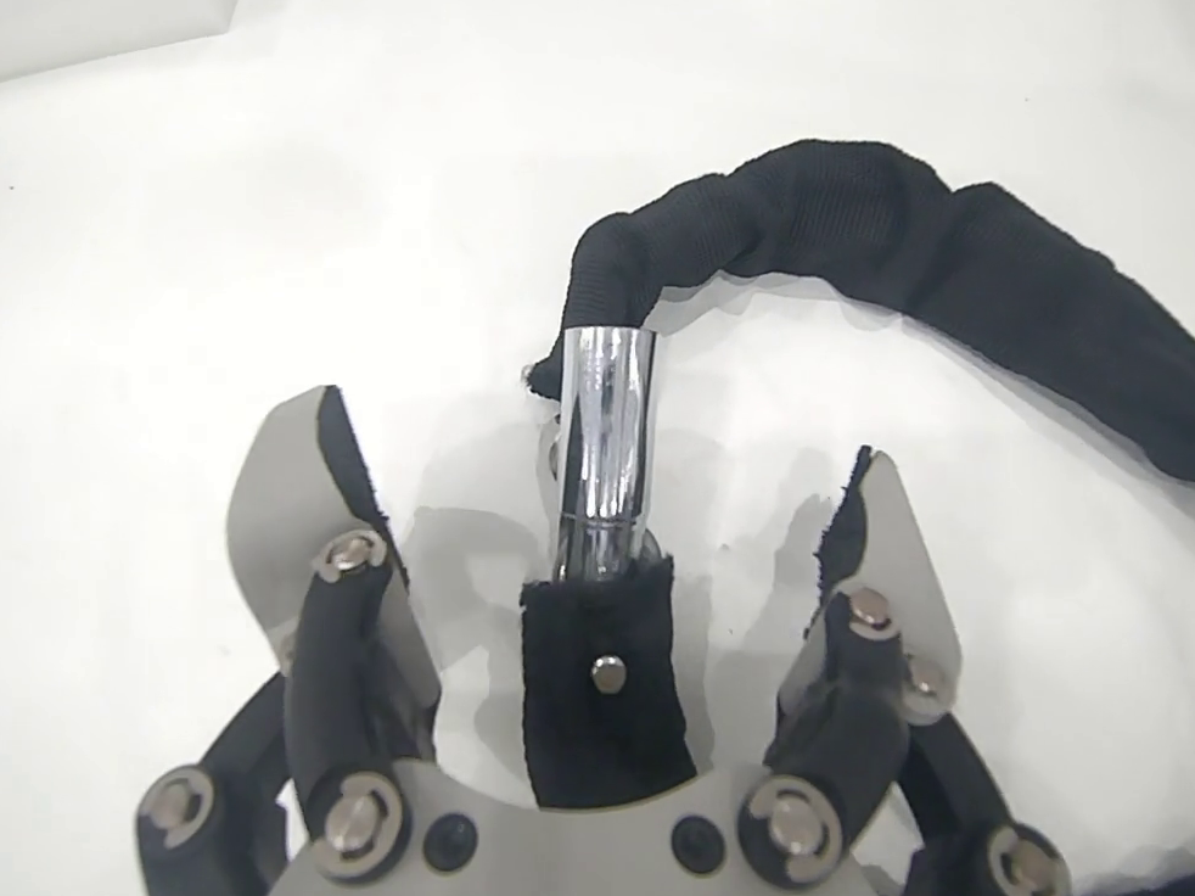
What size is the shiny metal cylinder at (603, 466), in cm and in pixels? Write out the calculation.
Physical span ≈ 4.6 cm
Opposite edges: (599, 579), (609, 326)
Span in the image = √((609 − 599)² + (579 − 326)²) = 253 px
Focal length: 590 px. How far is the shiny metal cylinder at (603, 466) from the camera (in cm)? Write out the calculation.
Distance = focal length × physical span / span in the image = 590 × 4.6 / 253 = 10.7 cm
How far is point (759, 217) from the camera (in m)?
0.135
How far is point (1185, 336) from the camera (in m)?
0.119
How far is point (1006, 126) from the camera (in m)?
0.163
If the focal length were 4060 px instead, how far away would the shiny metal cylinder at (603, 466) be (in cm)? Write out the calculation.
Distance = focal length × physical span / span in the image = 4060 × 4.6 / 253 = 73.8 cm
